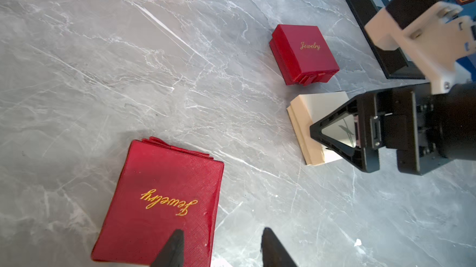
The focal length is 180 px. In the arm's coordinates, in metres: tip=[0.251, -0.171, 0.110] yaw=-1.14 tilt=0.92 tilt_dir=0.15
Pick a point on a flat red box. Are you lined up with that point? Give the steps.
Flat red box: at (161, 200)
Going straight down, the gripper lands at: (198, 230)
Gap right in the picture ≈ -0.032 m
Gap up in the picture ≈ 0.021 m
Picture right, in the arm's axes = (cos(yaw), sin(yaw)) = (cos(-1.14), sin(-1.14)) = (0.418, -0.909)
Picture up, in the arm's axes = (-sin(yaw), cos(yaw)) = (0.909, 0.418)
Move = gap right * picture right + gap up * picture up = -0.032 * (0.418, -0.909) + 0.021 * (0.909, 0.418) = (0.006, 0.038) m
Goal = tip + move = (0.251, -0.171) + (0.006, 0.038) = (0.257, -0.133) m
Distance to move = sqrt(0.006^2 + 0.038^2) = 0.038 m
Lined up (within 0.02 m)? 0.038 >= 0.02, so no
